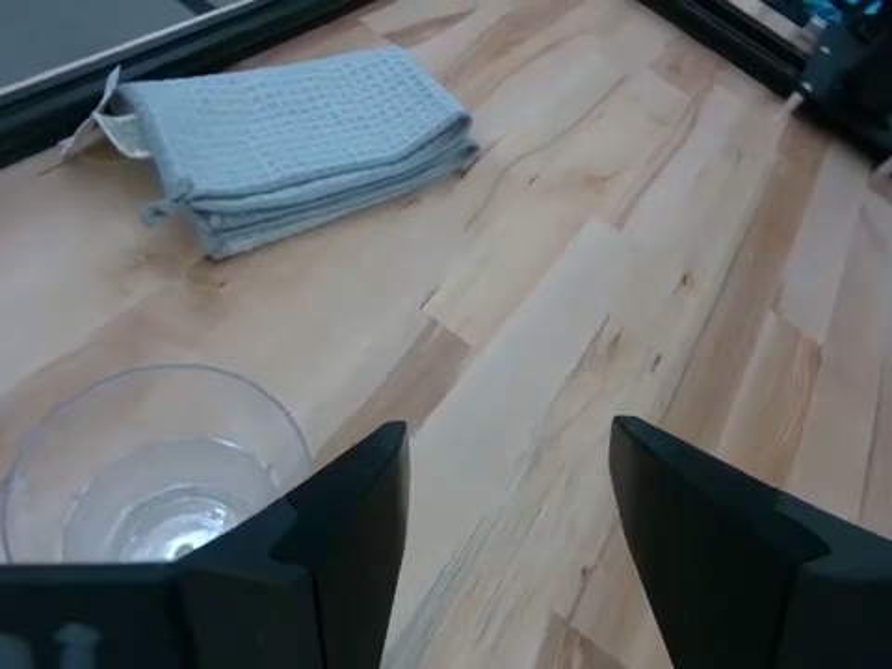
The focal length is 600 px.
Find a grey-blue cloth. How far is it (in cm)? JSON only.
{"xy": [287, 145], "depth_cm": 31.3}
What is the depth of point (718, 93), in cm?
54.3
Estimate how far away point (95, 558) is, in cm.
21.0
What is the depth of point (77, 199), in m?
0.282
